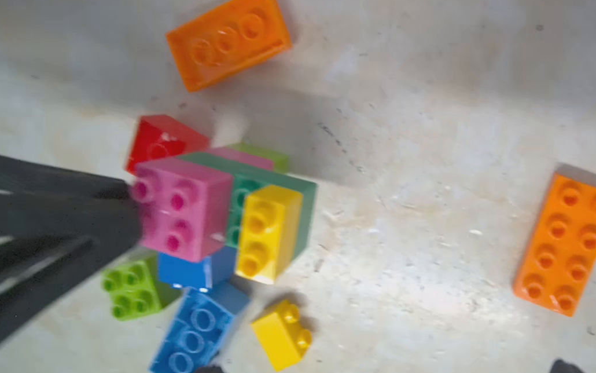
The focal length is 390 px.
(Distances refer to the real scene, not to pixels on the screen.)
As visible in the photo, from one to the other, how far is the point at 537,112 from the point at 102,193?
0.197 m

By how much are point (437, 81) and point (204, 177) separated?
11.9cm

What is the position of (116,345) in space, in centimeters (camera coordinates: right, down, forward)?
(-11.7, 9.9, 31.1)

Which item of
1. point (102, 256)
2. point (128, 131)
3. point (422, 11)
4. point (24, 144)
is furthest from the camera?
point (24, 144)

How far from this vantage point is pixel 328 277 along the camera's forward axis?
0.238 meters

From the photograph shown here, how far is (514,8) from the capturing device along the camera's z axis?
0.167 metres

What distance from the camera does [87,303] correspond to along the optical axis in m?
0.312

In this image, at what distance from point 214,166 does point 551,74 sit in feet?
0.541

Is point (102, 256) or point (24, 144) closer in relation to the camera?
point (102, 256)

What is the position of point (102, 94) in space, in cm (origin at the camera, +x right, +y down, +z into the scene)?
(-11.5, -5.4, 27.1)

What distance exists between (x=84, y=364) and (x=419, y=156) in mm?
274

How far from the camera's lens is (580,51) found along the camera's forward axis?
0.159 metres

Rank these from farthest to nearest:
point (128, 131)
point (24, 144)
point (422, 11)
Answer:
point (24, 144) > point (128, 131) > point (422, 11)

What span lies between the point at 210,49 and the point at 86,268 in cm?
11.7

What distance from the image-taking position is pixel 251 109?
23.4 cm

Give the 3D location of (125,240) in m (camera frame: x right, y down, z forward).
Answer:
(-0.060, 0.017, 0.163)

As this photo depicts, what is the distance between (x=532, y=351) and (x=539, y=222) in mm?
73

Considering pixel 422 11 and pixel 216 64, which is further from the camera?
pixel 216 64

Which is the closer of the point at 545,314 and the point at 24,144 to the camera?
the point at 545,314

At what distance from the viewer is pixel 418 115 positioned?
19.7cm

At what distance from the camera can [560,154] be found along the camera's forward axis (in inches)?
6.79

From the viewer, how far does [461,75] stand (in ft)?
0.604

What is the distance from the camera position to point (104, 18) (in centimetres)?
25.9
